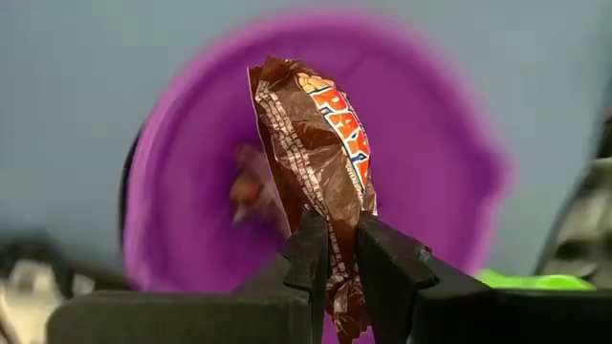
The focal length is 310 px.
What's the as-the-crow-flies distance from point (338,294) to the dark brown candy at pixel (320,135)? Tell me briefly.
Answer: Around 2.0 in, point to point.
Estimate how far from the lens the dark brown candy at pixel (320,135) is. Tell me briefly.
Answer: About 4.1 in.
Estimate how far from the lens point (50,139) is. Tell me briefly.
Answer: Estimated at 8.5 in.
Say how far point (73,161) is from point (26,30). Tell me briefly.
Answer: About 3.6 in apart.
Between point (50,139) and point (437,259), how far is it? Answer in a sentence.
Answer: They're about 10.3 in apart.
